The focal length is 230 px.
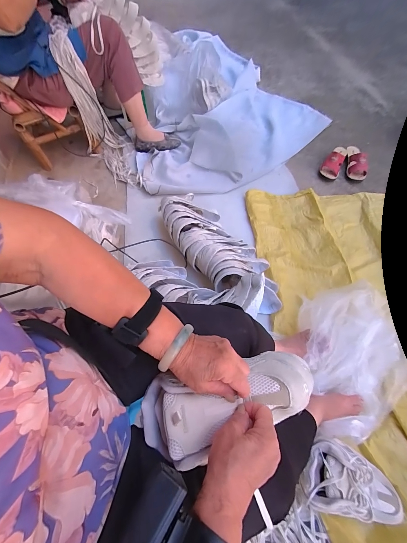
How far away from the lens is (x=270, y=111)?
4.000ft

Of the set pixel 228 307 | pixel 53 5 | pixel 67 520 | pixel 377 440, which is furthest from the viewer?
pixel 53 5

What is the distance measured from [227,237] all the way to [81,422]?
0.687 m

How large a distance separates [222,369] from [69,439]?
0.550ft

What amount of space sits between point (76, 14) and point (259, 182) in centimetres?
95.6

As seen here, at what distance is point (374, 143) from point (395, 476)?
4.712ft

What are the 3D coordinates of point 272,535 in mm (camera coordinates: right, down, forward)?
(157, 604, 529)

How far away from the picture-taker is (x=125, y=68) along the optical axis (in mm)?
883

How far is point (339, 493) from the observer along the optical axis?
48.6cm

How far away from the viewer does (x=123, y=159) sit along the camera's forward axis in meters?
1.134

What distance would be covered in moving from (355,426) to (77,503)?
0.598 metres

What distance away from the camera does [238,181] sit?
1065 millimetres

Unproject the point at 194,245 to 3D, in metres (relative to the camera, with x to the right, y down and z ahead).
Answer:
(-0.031, -0.086, 0.760)

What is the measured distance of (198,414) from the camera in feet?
0.946

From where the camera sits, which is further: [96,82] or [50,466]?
[96,82]

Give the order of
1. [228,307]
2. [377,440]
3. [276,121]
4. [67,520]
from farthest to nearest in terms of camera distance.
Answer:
[276,121]
[377,440]
[228,307]
[67,520]

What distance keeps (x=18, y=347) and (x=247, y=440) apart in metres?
0.232

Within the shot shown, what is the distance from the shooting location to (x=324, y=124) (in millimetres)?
1270

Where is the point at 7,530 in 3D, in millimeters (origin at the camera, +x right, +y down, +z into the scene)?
(-128, 169, 150)

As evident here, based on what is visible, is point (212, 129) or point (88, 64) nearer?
point (88, 64)

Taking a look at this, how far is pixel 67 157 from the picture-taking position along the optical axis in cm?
113.5

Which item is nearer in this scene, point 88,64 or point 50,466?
point 50,466

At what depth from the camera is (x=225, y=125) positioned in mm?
1209
